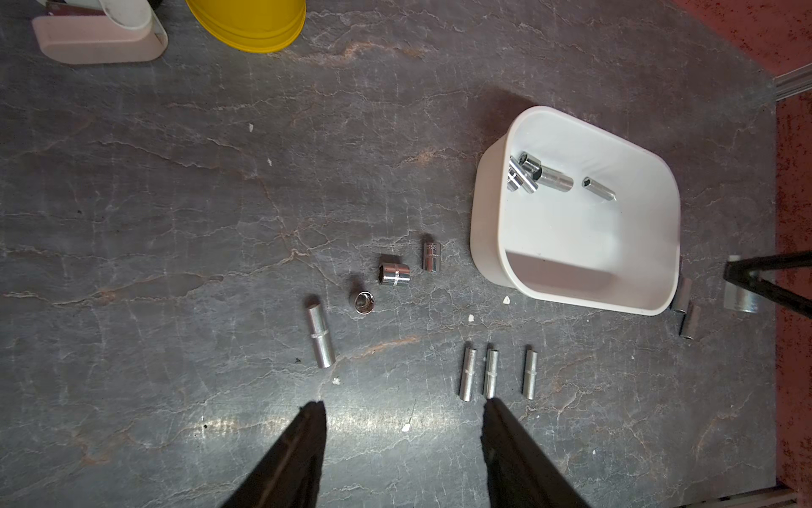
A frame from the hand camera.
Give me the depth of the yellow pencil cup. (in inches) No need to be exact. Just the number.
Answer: 8
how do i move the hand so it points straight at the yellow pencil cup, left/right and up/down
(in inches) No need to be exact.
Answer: 4 left / 5 up
